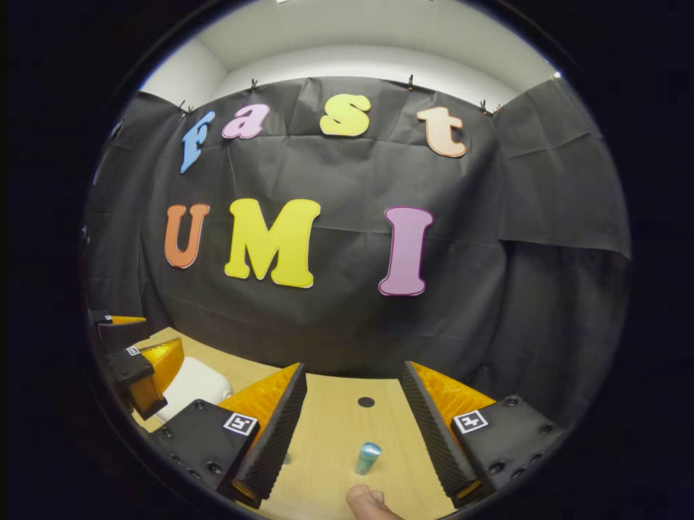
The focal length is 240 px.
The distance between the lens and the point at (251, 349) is 72.5 cm.
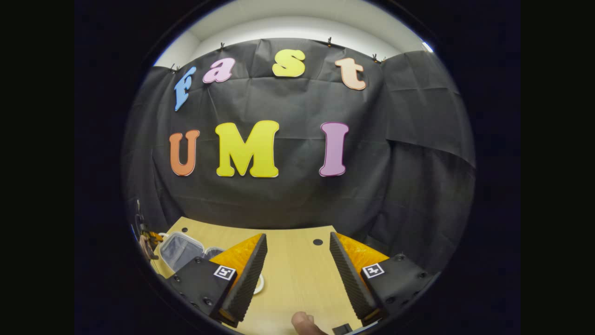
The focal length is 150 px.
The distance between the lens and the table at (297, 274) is 44.5 cm.
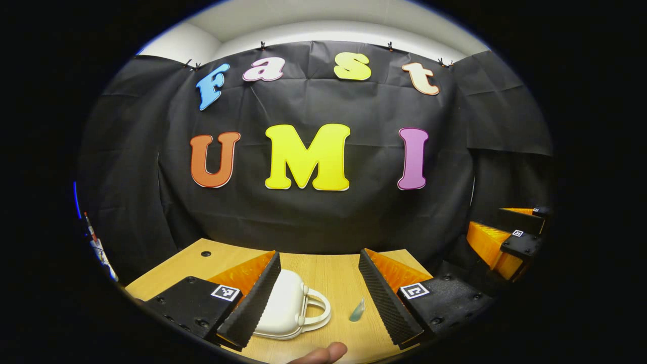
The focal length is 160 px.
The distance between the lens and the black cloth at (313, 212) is 64.4 cm.
